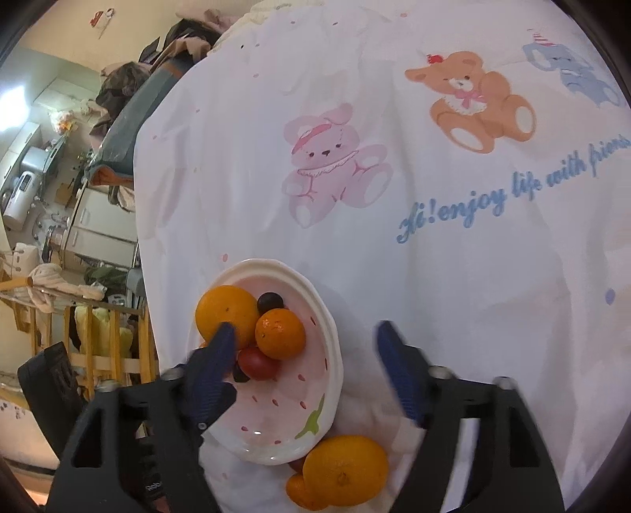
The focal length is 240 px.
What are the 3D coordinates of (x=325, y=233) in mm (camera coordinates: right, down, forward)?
(16, -25, 208)

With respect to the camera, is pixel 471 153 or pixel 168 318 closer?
pixel 471 153

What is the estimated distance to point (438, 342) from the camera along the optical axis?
0.13 metres

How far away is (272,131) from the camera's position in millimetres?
277

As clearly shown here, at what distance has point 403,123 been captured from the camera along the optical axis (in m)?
0.17

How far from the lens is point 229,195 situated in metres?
0.29

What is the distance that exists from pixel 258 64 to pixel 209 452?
59.9cm

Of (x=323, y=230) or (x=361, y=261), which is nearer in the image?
(x=361, y=261)

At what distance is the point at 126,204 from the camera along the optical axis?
656 millimetres

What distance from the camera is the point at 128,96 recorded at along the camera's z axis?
17.66 inches

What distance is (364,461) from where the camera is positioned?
118 millimetres

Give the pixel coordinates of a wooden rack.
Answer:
[98, 336]

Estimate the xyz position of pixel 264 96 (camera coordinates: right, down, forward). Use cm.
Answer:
(-6.1, -24.6, 29.7)

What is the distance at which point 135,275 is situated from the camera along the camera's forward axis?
1.58 metres

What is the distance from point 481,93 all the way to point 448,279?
0.18 meters

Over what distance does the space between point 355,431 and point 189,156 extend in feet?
1.52

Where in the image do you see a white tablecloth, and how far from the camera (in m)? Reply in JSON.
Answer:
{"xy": [433, 237], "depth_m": 0.145}

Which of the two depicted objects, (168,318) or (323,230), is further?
(168,318)

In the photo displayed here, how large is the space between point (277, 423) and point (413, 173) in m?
0.24
